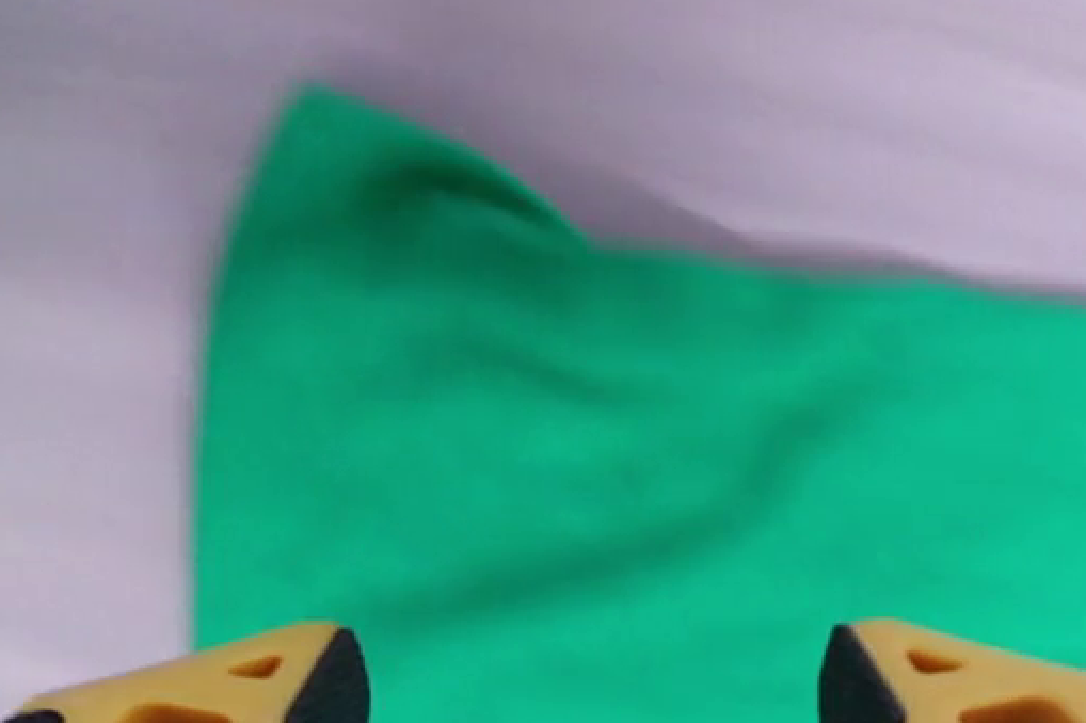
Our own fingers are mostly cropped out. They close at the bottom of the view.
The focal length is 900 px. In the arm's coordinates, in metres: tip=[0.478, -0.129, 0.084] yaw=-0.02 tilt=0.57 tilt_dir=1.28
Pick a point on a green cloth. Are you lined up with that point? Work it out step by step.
Green cloth: at (592, 485)
Where the gripper would land: (504, 549)
Offset right in the picture: about 0.016 m
Offset up in the picture: about 0.012 m
Picture right, in the arm's axes = (cos(yaw), sin(yaw)) = (cos(-0.02), sin(-0.02)) = (1.000, -0.020)
Picture up, in the arm's axes = (-sin(yaw), cos(yaw)) = (0.020, 1.000)
Move = offset right * picture right + offset up * picture up = 0.016 * (1.000, -0.020) + 0.012 * (0.020, 1.000) = (0.016, 0.012) m
New position = tip + move = (0.478, -0.129) + (0.016, 0.012) = (0.494, -0.117) m
Distance to move = sqrt(0.016^2 + 0.012^2) = 0.02000 m
Lined up (within 0.02 m)? 0.02000 >= 0.02, so no
